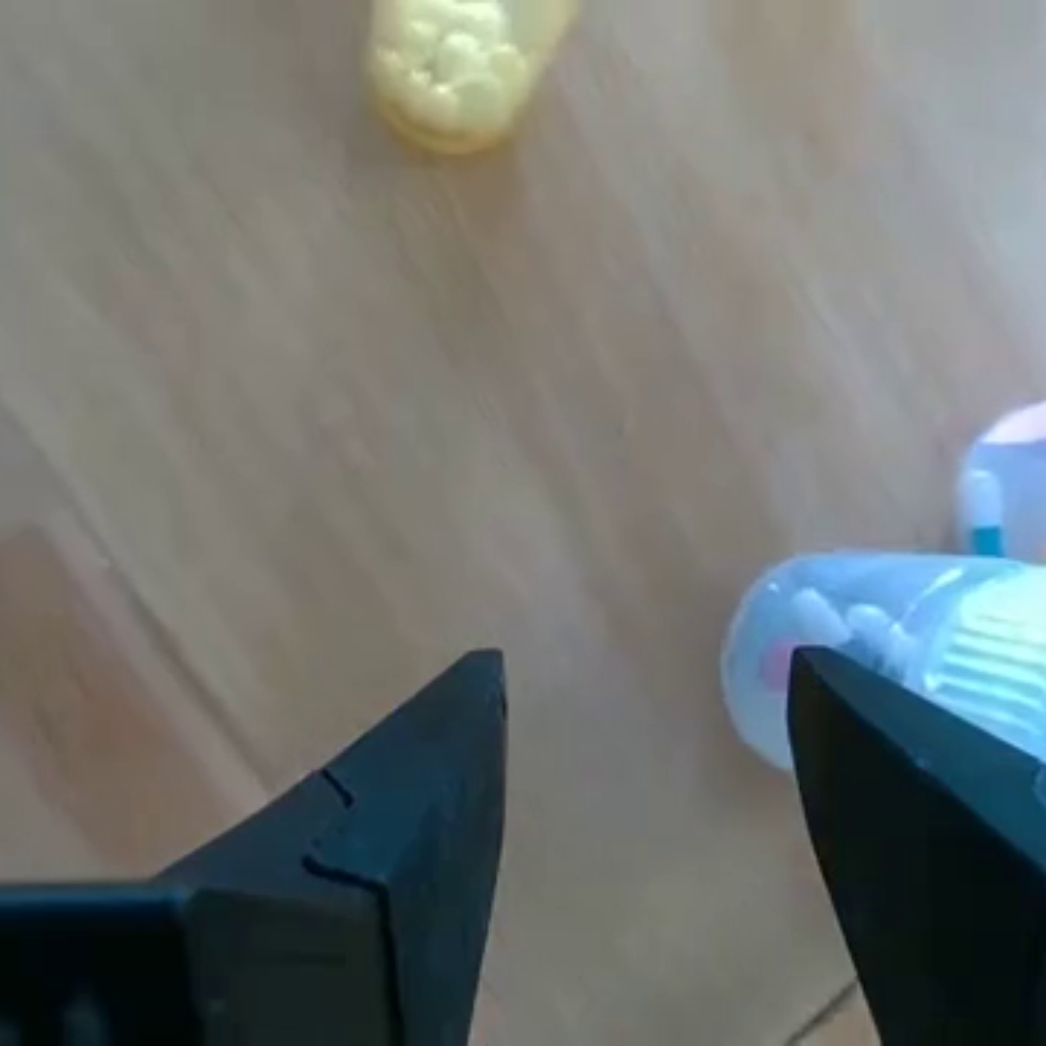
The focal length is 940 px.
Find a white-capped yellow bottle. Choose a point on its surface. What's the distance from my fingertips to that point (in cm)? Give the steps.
Where the fingertips would meet: at (664, 683), depth: about 10.9 cm
White-capped yellow bottle: at (460, 53), depth: about 12.5 cm
Ahead = object depth - fingertip depth = 12.5 - 10.9 = 1.6 cm
Right of the fingertips: about -2.6 cm
Down from the fingertips: about -8.1 cm
Total distance = sqrt(ahead^2 + right^2 + down^2) = sqrt(1.6^2 + (-2.6)^2 + (-8.1)^2) = 8.7 cm
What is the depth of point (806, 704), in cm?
10.0
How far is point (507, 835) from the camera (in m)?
0.278
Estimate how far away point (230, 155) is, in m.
0.258
